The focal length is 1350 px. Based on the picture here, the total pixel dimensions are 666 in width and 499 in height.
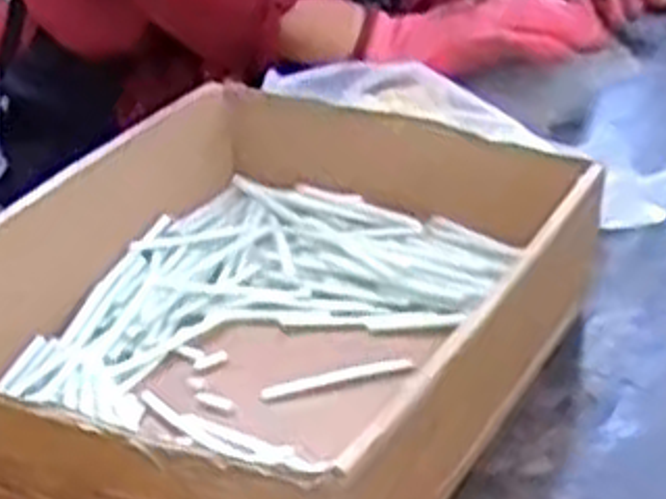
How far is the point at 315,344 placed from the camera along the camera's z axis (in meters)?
0.721

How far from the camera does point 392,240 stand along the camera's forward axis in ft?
2.521

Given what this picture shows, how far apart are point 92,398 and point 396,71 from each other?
0.977 feet

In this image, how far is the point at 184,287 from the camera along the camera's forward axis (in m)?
0.742

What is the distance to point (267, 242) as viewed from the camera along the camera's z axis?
2.542ft

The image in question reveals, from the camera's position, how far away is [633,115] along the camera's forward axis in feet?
3.241

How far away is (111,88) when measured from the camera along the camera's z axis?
1198 millimetres

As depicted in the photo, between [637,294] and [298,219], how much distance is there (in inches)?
7.76

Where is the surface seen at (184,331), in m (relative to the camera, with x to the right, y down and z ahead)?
(-0.079, 0.044, 0.716)

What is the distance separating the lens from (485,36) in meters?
1.009

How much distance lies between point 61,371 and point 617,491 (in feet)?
0.879

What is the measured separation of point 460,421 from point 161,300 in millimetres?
203

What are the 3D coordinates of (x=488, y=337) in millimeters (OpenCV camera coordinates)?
(67, 39, 590)

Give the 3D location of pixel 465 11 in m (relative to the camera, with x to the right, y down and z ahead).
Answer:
(0.097, -0.176, 1.027)

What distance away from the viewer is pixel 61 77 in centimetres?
119.9

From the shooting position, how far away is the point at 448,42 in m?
1.017
